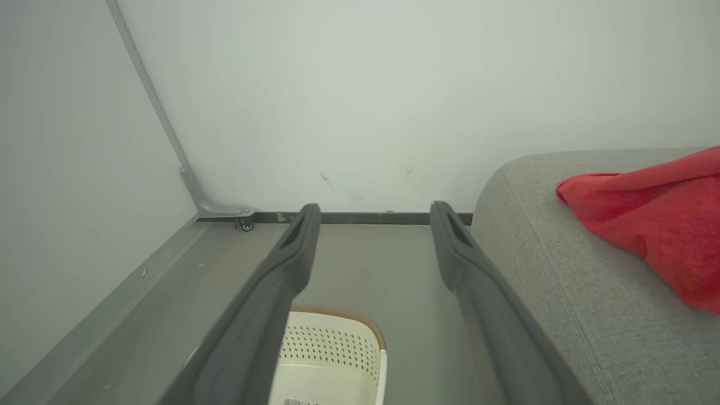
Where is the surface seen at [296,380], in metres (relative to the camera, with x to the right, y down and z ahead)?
(-0.126, 0.358, 0.550)

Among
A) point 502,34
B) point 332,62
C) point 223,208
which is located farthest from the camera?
point 223,208

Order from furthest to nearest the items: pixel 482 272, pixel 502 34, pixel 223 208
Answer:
pixel 223 208
pixel 502 34
pixel 482 272

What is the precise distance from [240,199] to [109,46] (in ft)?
1.847

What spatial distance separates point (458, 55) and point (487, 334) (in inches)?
27.90

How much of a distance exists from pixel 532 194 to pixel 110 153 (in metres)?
0.974

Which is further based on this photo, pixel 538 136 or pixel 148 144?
pixel 148 144

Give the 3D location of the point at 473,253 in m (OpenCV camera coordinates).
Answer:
(0.035, 0.016, 0.084)

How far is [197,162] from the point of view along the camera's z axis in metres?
0.961

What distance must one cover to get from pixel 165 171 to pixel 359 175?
623 mm

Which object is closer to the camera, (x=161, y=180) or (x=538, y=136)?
(x=538, y=136)

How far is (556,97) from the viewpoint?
2.111ft

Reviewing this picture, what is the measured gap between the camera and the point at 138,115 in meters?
0.797

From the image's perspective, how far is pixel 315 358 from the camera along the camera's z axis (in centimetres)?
57.1

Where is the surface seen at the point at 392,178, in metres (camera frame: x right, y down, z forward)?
(0.101, -0.070, 0.849)

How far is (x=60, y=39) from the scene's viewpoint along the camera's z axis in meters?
0.600

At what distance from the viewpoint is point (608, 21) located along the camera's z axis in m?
0.543

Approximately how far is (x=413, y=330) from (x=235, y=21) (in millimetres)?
862

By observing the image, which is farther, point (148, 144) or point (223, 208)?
point (223, 208)

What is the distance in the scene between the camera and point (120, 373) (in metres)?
0.607

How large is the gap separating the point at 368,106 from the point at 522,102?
1.247ft

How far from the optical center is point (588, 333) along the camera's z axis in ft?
0.759

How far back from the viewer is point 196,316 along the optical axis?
28.41 inches
